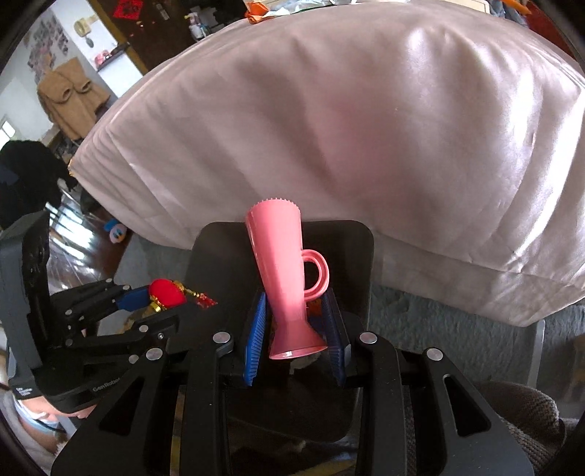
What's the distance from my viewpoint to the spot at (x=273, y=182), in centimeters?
17.8 centimeters.
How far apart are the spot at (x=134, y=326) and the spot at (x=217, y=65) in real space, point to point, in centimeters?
17.0 centimeters.
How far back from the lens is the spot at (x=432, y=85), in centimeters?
6.6 centimeters.
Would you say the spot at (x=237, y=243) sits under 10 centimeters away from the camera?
No.
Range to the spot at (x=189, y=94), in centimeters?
11.4 centimeters.
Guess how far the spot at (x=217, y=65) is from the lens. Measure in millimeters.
95 millimeters.
